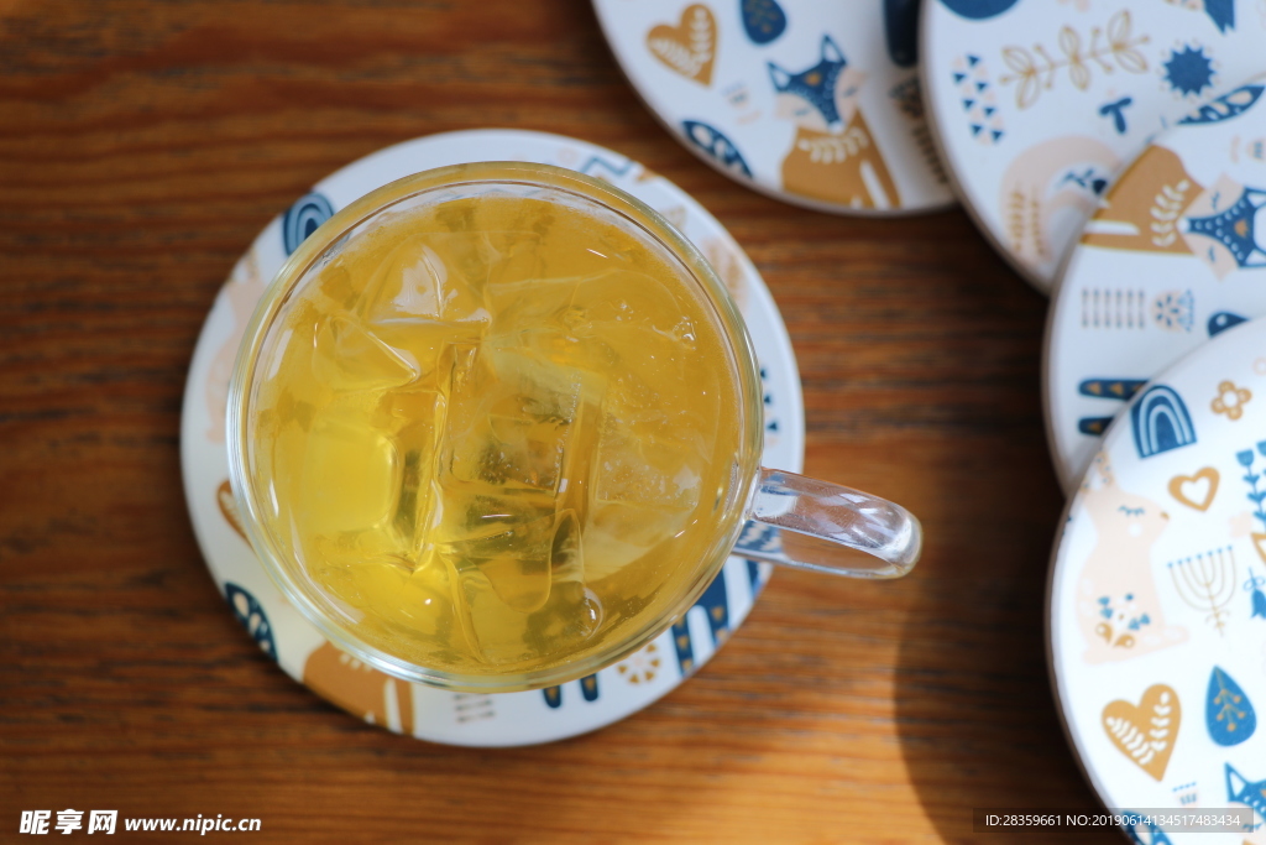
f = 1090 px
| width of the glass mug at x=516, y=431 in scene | 85 mm. |
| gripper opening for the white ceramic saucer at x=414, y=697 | 114 mm. |
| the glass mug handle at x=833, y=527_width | 14 mm. |
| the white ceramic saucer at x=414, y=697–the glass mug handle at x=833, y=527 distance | 88 mm. |
